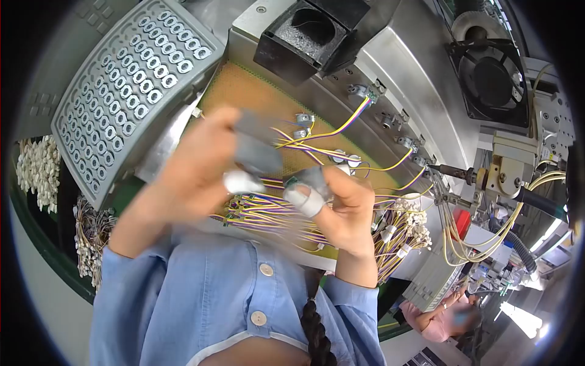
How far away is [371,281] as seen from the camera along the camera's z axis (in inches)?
10.81

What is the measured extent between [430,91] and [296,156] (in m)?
0.237

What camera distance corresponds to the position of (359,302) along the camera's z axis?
0.243 metres

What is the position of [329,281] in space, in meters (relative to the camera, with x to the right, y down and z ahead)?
(0.061, 0.169, 0.305)

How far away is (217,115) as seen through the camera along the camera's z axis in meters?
0.120

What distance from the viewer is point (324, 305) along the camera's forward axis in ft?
0.704

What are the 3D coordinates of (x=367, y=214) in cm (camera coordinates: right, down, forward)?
(6.5, 2.3, 16.0)

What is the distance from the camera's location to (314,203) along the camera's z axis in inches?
5.89

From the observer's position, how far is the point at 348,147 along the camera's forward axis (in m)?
0.343

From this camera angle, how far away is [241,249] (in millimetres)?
226

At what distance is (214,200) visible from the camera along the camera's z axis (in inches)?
5.56

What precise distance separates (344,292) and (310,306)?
87 mm

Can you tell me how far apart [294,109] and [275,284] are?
255 mm

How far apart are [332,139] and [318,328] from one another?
301 millimetres

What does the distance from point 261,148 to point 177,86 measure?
242 mm

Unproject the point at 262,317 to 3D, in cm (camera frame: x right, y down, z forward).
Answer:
(-3.7, 14.2, 16.7)

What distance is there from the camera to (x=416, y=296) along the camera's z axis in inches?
28.32
